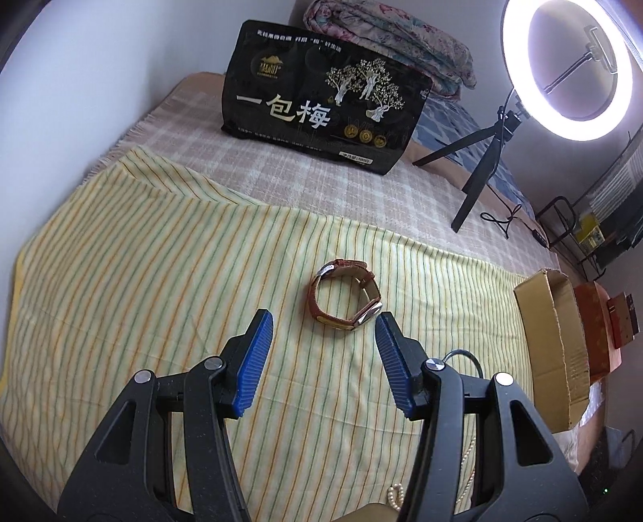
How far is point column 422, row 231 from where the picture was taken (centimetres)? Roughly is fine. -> 29 centimetres
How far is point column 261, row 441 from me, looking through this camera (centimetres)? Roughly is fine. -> 13 centimetres
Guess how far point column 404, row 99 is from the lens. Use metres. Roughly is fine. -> 0.25 metres
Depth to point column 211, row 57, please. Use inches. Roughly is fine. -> 13 inches
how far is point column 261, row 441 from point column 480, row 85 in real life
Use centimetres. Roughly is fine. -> 179 centimetres
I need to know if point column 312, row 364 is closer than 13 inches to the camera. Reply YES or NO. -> YES
